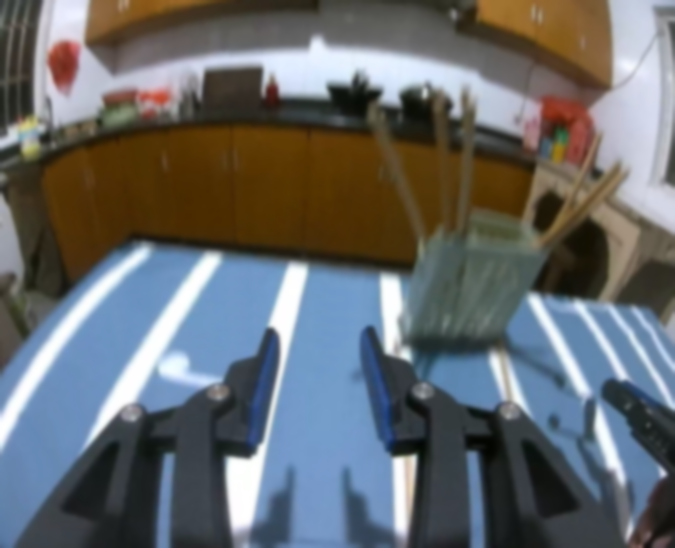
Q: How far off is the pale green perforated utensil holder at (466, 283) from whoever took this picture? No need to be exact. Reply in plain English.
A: Close to 10 inches.
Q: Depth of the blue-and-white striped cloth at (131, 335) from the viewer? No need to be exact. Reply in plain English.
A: Looks like 11 inches.
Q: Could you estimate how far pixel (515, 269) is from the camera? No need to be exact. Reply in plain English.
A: 10 inches, roughly.
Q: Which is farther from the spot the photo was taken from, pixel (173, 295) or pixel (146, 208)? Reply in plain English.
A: It would be pixel (146, 208).
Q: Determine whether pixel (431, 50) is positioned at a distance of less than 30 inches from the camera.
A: No.
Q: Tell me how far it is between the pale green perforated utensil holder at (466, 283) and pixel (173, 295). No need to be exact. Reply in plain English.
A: Best guess: 14 inches.
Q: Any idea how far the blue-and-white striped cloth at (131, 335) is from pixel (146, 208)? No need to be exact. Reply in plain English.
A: About 62 inches.
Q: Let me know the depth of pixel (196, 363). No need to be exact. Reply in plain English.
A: 10 inches or so.
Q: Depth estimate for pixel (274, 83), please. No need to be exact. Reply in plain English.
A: The camera is 60 inches from pixel (274, 83).
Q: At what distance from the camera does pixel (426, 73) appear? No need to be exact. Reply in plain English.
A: About 59 inches.
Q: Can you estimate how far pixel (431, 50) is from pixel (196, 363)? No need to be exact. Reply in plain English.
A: It's about 80 inches.
